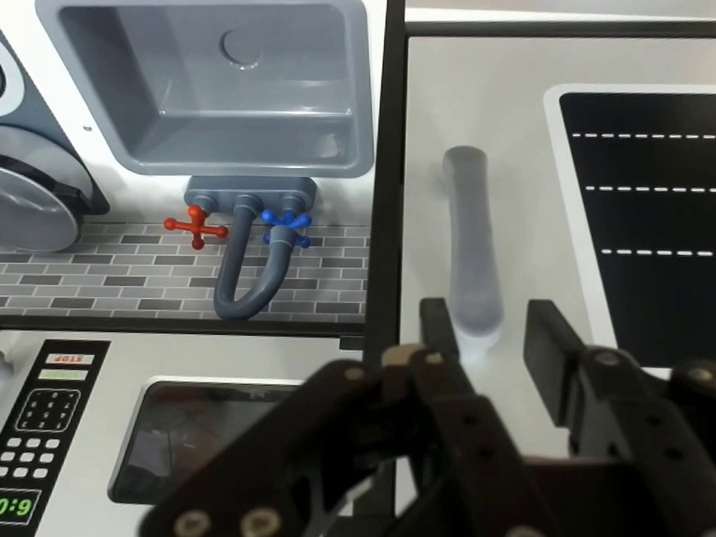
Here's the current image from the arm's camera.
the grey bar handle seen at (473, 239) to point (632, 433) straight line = 115 millimeters.
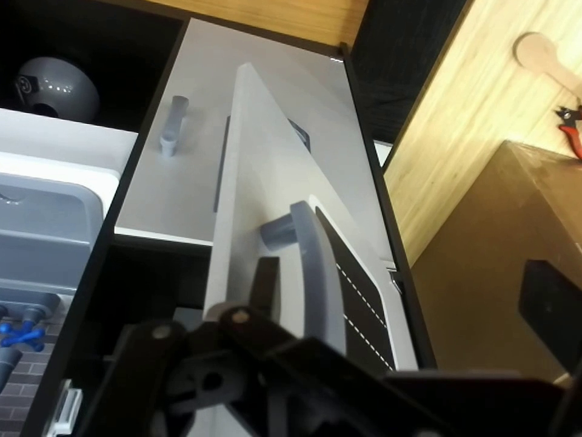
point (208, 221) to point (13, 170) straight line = 191 millimeters.
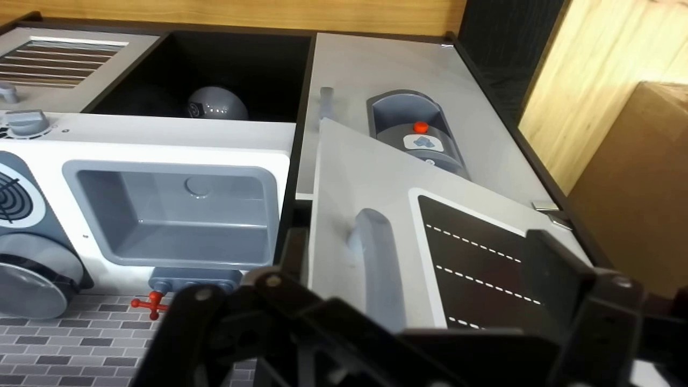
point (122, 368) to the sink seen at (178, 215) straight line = 221 millimeters.
